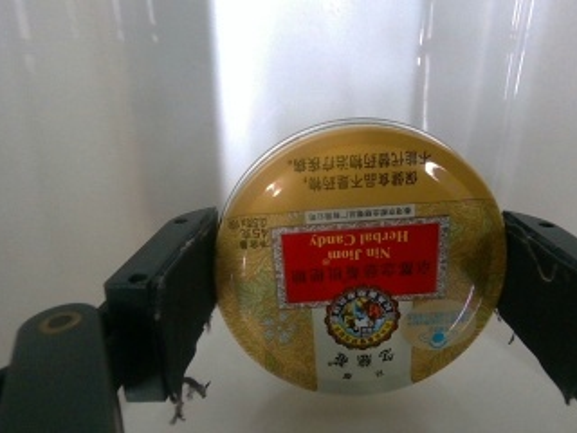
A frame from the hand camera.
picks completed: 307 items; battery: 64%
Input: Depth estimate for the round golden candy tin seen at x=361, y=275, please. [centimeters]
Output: 8.4 cm
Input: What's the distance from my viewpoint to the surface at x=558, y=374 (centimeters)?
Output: 7.4 cm
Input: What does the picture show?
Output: A round Nin Jiom Herbal Candy tin appears upside down between two black gripper fingers, against a pale, glossy background.
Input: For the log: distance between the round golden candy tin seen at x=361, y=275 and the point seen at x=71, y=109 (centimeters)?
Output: 12.4 cm
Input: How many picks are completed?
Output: 307 items
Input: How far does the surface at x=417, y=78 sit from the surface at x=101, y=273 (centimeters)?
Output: 15.2 cm
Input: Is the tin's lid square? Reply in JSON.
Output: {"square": false, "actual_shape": "round"}
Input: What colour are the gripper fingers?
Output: The gripper fingers are black.
